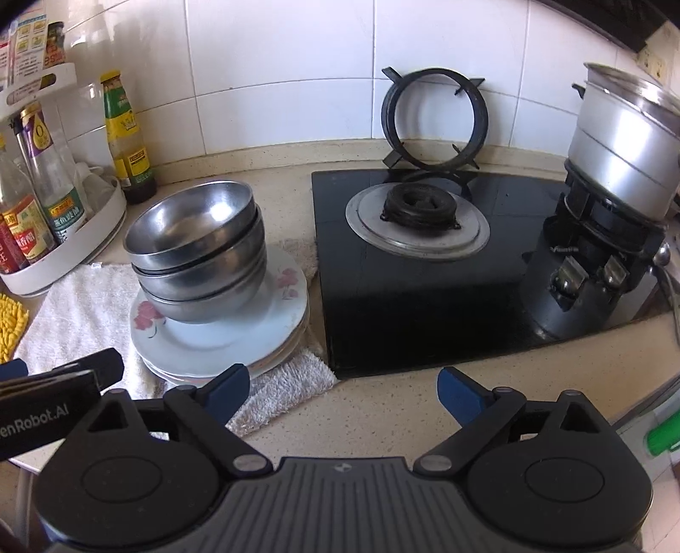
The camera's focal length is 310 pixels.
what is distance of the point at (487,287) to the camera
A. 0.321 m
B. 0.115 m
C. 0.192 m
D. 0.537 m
A.
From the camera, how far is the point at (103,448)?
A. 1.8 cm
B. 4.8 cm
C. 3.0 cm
B.
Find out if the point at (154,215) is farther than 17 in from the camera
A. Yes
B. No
B.
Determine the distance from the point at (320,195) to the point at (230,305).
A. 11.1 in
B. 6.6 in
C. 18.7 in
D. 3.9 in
A.
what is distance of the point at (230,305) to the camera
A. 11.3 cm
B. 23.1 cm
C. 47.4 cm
B.
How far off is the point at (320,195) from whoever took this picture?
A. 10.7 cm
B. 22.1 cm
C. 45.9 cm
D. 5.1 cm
C.
